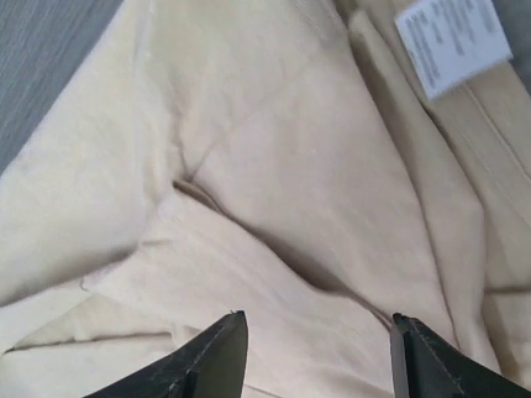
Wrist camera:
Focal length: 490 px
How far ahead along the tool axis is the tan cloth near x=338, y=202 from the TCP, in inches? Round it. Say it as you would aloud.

three inches

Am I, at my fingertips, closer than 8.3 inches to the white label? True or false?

true

